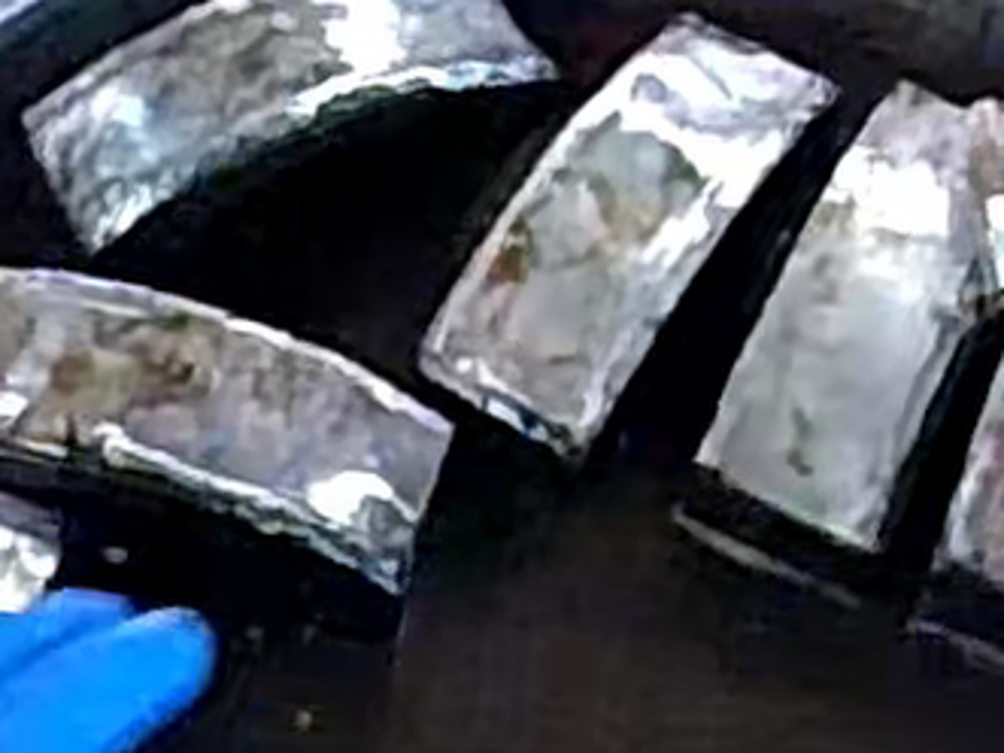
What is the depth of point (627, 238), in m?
0.637
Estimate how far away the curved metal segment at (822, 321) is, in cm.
64.4
